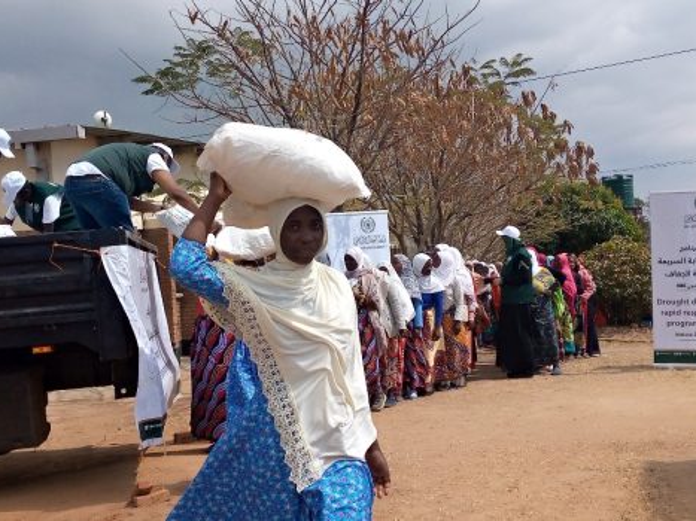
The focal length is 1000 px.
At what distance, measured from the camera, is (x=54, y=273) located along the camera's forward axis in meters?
6.00

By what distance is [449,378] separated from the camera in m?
12.6

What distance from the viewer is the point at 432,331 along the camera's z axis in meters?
12.1

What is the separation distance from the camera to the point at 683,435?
26.5 feet

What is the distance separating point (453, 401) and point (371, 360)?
1.30 m

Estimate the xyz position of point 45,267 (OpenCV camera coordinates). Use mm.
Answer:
(-1834, 41, 6008)

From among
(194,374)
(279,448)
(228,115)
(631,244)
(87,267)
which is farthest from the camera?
(631,244)

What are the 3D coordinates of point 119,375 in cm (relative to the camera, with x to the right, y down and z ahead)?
(-157, 80, 686)

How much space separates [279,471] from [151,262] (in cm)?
392

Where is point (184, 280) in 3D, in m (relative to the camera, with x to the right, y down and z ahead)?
(-0.54, 0.07, 3.26)

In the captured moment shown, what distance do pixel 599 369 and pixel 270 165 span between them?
440 inches

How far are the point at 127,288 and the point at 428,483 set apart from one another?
238cm

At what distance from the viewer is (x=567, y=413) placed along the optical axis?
9.61 m

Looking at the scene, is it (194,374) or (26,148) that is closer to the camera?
(194,374)

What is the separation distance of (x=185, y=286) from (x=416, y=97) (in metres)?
9.13

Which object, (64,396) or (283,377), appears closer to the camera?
(283,377)

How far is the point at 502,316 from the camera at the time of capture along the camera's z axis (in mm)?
13413

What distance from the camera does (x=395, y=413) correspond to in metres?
10.5

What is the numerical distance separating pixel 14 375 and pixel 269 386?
3.64 meters

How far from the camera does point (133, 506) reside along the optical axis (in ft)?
20.1

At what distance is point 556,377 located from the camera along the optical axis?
1301cm

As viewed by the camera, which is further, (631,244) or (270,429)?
(631,244)

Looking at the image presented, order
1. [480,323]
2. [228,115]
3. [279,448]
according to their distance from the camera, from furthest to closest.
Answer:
[480,323]
[228,115]
[279,448]
